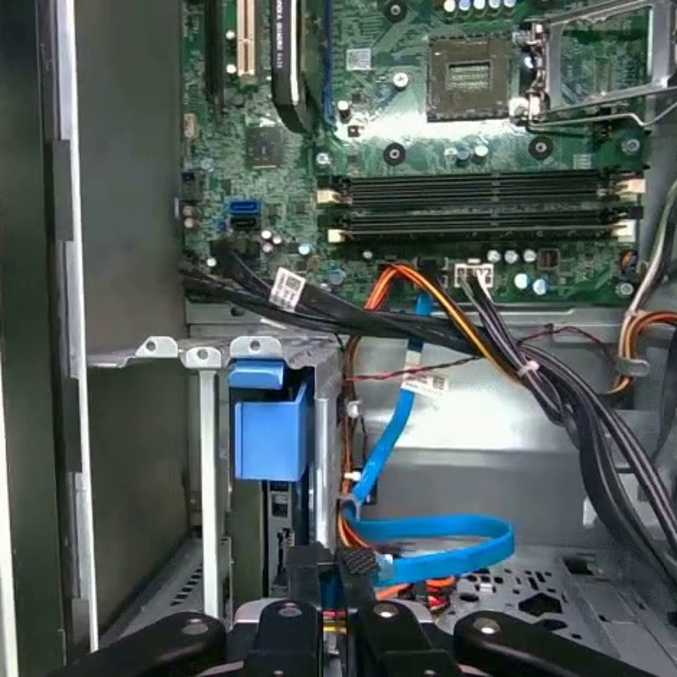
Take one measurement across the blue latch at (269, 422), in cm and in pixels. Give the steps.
Real size ≈ 3.9 cm
Edge pixels: (269, 361), (269, 479)
Apparent size = 479 - 361 = 118 px
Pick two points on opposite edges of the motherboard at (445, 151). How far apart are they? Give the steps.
Real size ≈ 24.4 cm
Edge pixels: (184, 149), (646, 153)
Apparent size = √((646 - 184)² + (153 - 149)²) = 462 px
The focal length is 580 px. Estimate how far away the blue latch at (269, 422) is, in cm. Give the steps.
Depth = focal length · real size / apparent size = 580 · 3.9 / 118 = 19.2 cm
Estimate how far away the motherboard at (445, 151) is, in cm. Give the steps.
Depth = focal length · real size / apparent size = 580 · 24.4 / 462 = 30.6 cm
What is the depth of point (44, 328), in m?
0.181
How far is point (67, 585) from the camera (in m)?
0.192
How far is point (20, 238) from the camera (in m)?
0.180
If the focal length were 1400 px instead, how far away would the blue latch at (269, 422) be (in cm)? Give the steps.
Depth = focal length · real size / apparent size = 1400 · 3.9 / 118 = 46.3 cm
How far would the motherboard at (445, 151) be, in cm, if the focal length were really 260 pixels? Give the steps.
Depth = focal length · real size / apparent size = 260 · 24.4 / 462 = 13.7 cm
